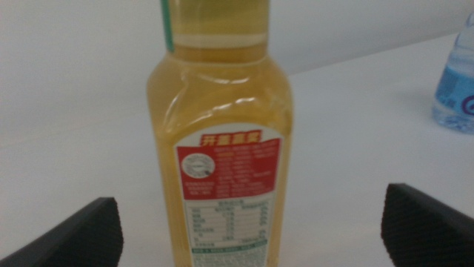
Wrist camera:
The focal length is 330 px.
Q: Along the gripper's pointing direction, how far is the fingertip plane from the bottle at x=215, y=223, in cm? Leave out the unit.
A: 2.7
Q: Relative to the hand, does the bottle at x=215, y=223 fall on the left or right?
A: left
